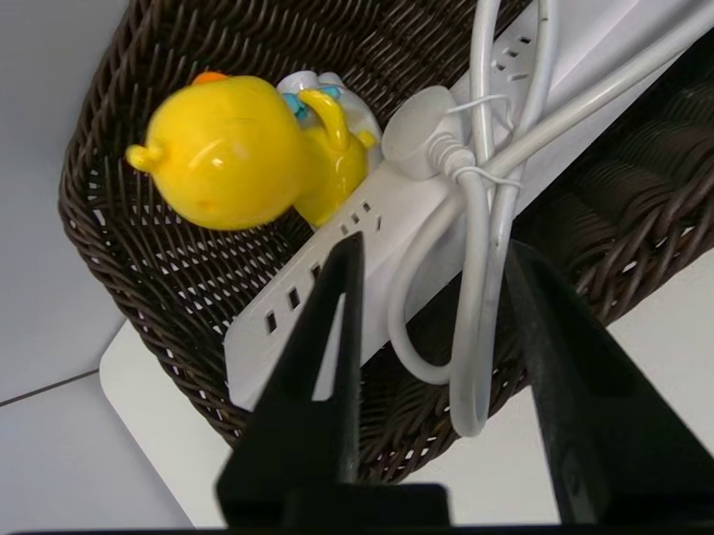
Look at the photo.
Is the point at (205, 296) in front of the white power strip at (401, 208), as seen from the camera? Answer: no
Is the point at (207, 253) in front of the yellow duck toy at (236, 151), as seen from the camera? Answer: no
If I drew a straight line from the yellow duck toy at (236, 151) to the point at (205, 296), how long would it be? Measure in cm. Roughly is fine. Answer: 10 centimetres
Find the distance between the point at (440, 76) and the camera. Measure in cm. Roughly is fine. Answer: 23 centimetres
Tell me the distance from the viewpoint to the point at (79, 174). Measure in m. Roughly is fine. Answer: 0.23 metres
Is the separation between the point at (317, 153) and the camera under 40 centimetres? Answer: yes
